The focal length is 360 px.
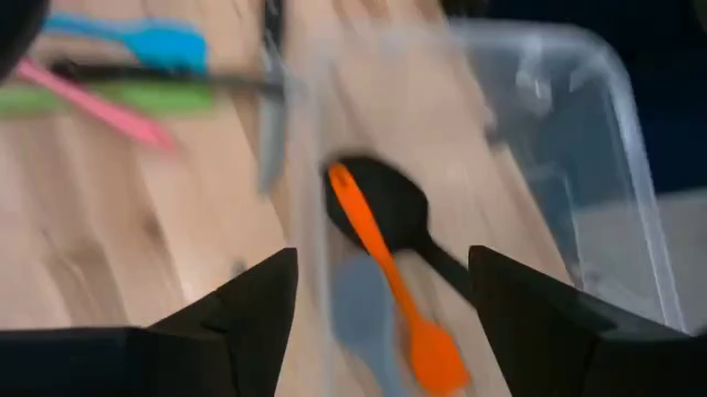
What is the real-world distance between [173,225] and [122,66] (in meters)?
0.146

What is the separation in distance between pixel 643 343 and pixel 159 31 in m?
0.385

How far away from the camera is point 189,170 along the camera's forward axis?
0.300 metres

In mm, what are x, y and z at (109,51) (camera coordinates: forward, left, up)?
(309, 215, 132)

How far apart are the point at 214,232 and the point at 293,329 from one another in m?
0.102

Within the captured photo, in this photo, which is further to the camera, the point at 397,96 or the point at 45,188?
the point at 397,96

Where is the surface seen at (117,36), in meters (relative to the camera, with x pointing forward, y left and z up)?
(0.311, 0.209, 0.145)

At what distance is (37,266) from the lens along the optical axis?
0.265 meters

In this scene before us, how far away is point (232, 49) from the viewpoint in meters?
0.331

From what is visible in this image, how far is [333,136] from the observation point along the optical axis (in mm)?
332

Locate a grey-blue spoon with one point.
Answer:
(365, 320)

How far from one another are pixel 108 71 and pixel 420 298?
33.1 centimetres

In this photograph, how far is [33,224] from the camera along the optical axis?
27.0 centimetres

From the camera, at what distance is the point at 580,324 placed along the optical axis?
0.063 metres

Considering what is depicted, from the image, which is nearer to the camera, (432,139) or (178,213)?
(178,213)

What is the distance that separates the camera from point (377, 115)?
1.132 feet

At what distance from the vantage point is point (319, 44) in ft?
1.149
